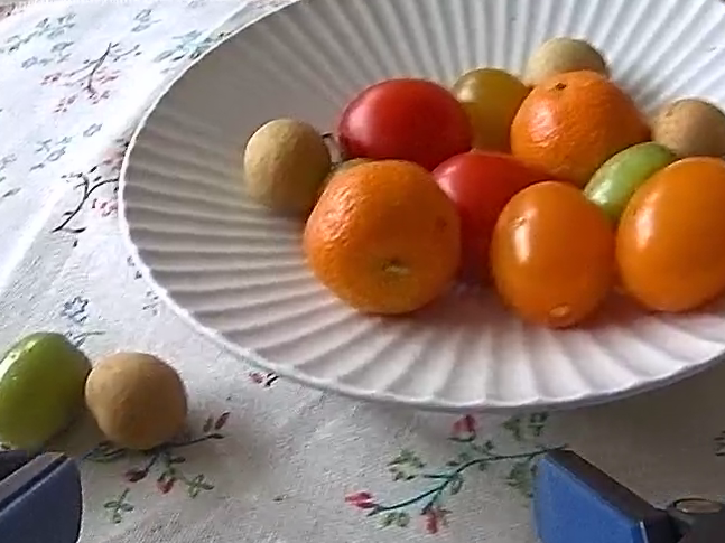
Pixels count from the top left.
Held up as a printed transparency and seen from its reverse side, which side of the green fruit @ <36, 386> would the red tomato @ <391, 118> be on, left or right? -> Left
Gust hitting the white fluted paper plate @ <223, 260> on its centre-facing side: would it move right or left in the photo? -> Left
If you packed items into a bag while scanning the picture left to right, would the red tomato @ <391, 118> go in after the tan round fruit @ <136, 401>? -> Yes
